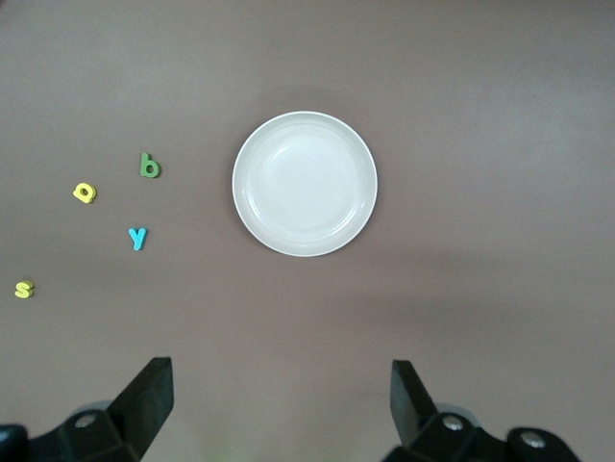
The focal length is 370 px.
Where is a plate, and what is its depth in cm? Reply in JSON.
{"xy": [304, 172], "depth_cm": 52.5}
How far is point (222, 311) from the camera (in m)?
0.570
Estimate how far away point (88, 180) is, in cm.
52.7
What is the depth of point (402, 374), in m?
0.133
